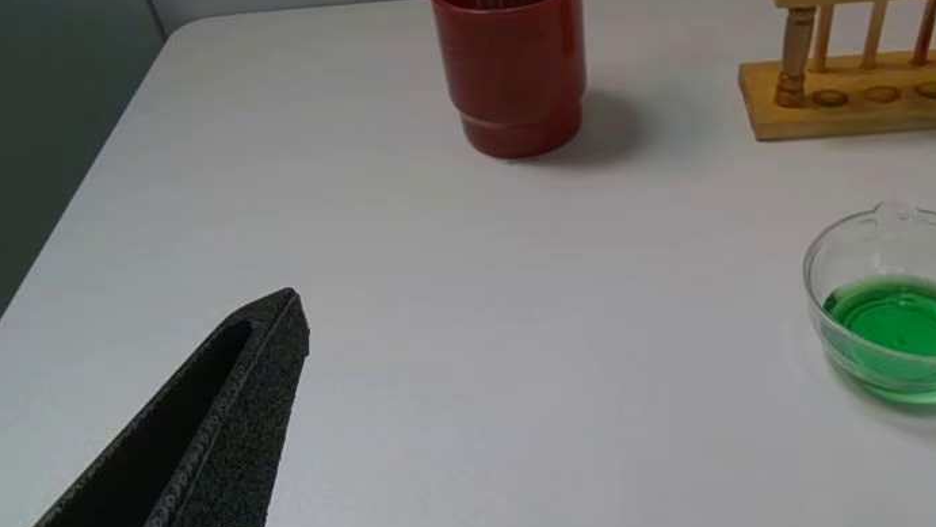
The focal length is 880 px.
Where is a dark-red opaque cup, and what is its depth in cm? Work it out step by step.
Location: (512, 44)
Edges: (442, 53), (583, 49)
Apparent size = sqrt((583 - 442)^2 + (53 - 49)^2) = 141 px
Real size: about 7.3 cm
Distance from the camera = focal length * real size / apparent size = 880 * 7.3 / 141 = 45.6 cm
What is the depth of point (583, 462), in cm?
34.4
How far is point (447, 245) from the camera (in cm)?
43.8
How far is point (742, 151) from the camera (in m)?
0.48
